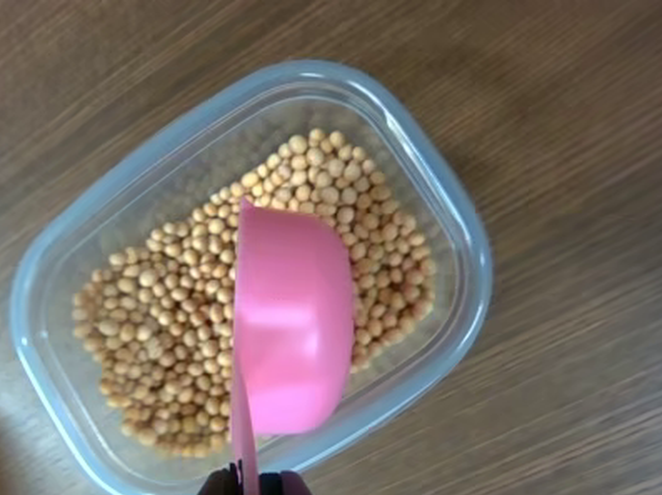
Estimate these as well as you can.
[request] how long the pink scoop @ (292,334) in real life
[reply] approx. 0.061 m
